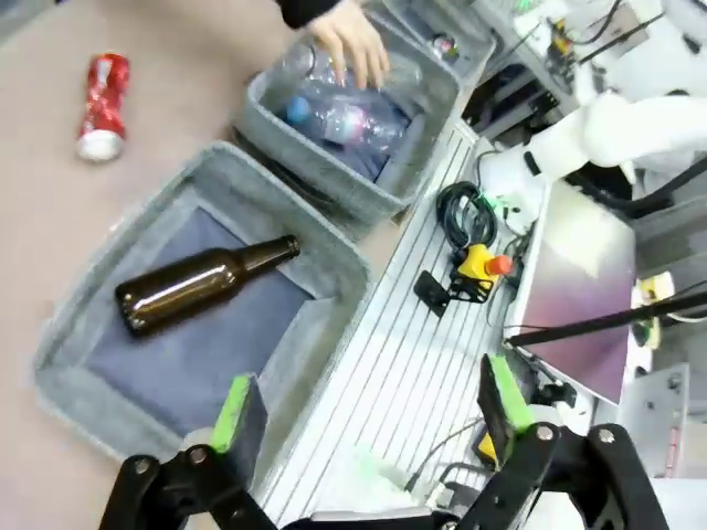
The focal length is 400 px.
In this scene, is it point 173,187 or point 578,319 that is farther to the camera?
point 578,319

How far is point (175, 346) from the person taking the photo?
36.3cm

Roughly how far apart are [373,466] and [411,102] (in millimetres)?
596

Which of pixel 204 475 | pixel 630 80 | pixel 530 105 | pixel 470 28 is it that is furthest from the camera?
pixel 630 80

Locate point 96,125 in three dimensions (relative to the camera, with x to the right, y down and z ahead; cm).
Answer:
(-25.7, -14.6, 32.4)

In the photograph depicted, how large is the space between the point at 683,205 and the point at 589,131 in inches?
131.43

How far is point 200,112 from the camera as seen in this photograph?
44.0 cm

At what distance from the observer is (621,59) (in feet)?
6.864

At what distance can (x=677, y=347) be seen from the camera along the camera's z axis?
2.228 metres

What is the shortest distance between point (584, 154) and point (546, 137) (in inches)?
3.86

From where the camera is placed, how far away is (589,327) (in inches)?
21.86

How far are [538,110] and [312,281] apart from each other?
1.881 m

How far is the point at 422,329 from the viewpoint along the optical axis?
2.409 feet

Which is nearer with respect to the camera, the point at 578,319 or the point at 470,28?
the point at 470,28

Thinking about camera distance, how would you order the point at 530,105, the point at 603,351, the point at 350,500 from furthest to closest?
the point at 530,105
the point at 603,351
the point at 350,500

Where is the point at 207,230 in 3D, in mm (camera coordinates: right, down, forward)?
(-157, -44, 410)

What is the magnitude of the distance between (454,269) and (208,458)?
0.755 meters

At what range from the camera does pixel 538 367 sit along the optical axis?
2.418ft

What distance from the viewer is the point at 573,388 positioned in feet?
2.577

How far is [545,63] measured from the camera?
154.9cm

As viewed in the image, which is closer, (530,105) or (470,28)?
(470,28)

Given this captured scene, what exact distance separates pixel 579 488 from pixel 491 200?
872 millimetres

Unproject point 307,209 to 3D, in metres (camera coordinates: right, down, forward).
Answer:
(-0.045, -0.061, 0.390)
